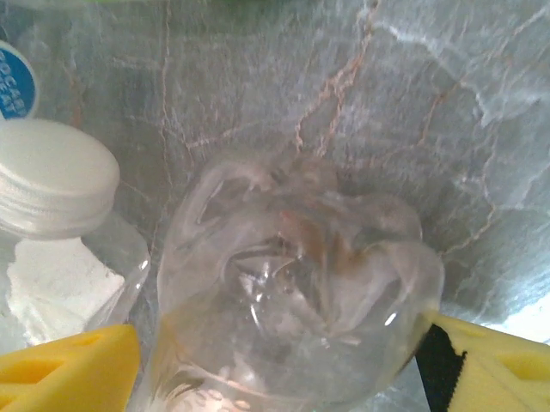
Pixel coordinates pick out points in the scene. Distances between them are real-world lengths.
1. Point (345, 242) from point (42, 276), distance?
3.7 in
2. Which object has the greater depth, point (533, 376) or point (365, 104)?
point (365, 104)
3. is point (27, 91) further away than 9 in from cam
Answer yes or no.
no
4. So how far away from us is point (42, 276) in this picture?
4.1 in
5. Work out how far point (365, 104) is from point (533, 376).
2.9 in
